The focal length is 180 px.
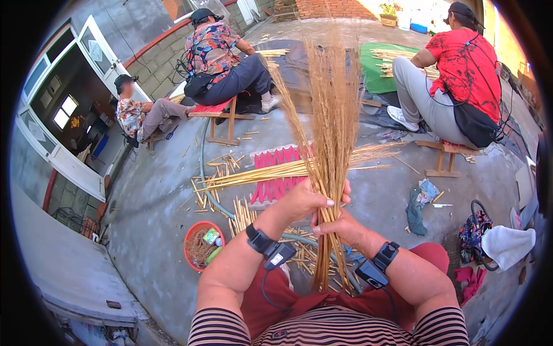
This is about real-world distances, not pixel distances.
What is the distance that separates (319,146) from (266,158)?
45.3 cm

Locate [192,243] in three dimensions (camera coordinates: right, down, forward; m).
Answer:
(-0.491, 0.390, 0.839)

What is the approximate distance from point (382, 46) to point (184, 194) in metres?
2.164

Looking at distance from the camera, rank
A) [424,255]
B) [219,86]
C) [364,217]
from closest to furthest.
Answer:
[424,255], [364,217], [219,86]

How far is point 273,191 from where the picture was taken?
24.69 inches

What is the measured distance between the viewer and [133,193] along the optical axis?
134.8cm

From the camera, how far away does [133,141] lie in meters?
1.330

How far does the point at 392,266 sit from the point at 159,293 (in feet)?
4.395

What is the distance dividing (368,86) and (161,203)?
6.009 feet

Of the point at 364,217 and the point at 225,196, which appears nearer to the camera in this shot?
the point at 364,217

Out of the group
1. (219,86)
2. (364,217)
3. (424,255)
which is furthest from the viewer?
(219,86)

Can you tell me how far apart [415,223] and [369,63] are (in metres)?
1.169

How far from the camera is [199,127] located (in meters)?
1.490

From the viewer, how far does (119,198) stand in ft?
4.633

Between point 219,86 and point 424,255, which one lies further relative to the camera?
point 219,86

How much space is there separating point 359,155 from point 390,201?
0.387 metres

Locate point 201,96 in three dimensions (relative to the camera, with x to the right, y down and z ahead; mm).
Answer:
(-518, -497, 1004)

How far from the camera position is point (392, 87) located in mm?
963

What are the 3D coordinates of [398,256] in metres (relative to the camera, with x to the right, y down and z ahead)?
(0.223, 0.159, 0.253)

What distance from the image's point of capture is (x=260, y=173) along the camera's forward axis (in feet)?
2.256

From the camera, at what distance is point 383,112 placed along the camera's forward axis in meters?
1.047

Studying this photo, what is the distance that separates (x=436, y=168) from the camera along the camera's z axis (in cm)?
72.8
